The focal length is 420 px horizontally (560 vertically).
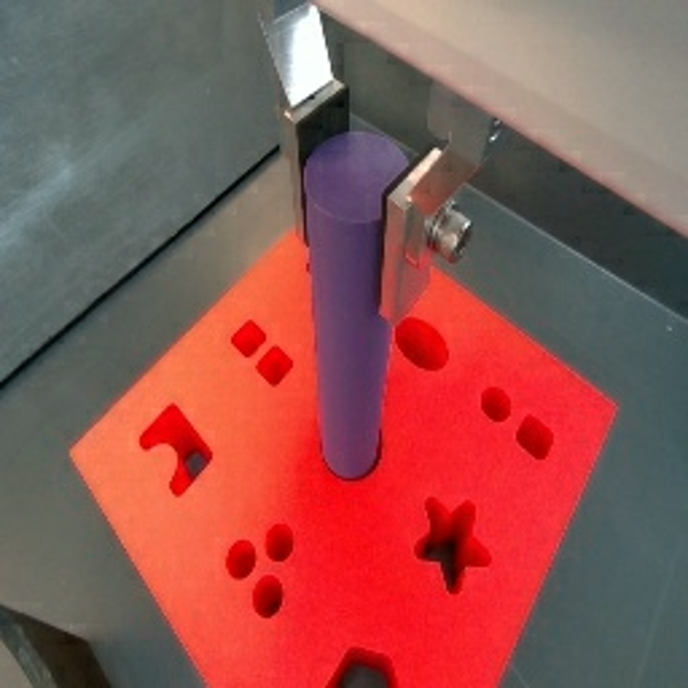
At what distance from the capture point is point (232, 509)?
22.3 centimetres

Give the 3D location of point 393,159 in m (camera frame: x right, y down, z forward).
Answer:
(0.017, -0.042, 0.126)

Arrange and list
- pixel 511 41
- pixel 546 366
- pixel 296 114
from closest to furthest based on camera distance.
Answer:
pixel 511 41 → pixel 296 114 → pixel 546 366

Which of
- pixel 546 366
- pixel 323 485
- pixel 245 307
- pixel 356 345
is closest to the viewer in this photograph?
pixel 356 345

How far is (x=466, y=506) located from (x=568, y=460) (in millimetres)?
61

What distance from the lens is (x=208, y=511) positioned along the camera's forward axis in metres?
0.22

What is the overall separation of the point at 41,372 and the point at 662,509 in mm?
448

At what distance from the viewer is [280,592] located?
8.34 inches

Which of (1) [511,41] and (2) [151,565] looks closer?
(1) [511,41]

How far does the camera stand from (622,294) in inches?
13.54

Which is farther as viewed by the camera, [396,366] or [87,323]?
[87,323]

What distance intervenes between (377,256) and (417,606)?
13.8 cm

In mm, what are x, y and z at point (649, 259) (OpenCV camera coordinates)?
(250, -51, 332)

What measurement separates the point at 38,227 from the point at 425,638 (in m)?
0.36

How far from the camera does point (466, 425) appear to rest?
0.24m

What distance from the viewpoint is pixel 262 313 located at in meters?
0.28

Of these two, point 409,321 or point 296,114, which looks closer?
point 296,114

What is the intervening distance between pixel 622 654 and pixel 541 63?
0.854 feet

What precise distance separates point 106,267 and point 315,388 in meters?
0.23

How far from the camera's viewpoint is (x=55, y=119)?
34.3cm

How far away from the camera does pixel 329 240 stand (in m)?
0.12

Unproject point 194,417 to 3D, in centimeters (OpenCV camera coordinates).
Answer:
(-8.4, 3.3, 24.8)

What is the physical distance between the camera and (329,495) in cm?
22.4
